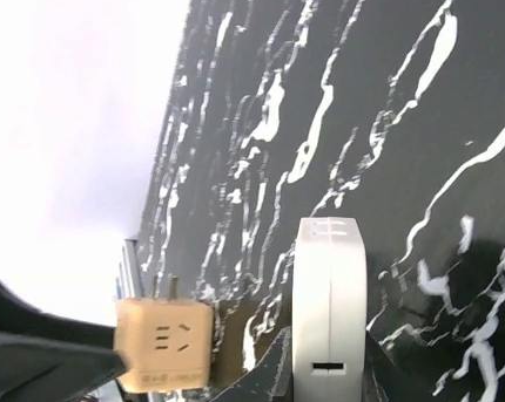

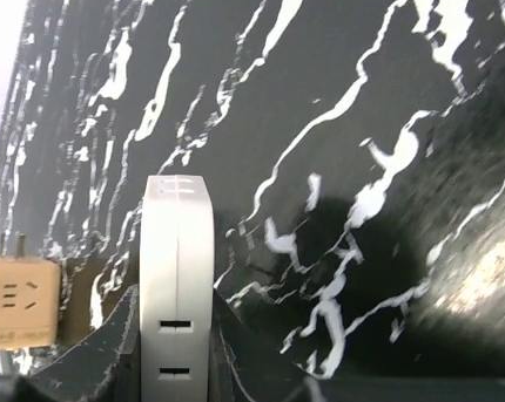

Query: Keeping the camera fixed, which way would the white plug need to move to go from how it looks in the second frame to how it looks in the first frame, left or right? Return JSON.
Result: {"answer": "right"}
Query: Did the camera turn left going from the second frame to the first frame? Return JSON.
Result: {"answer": "yes"}
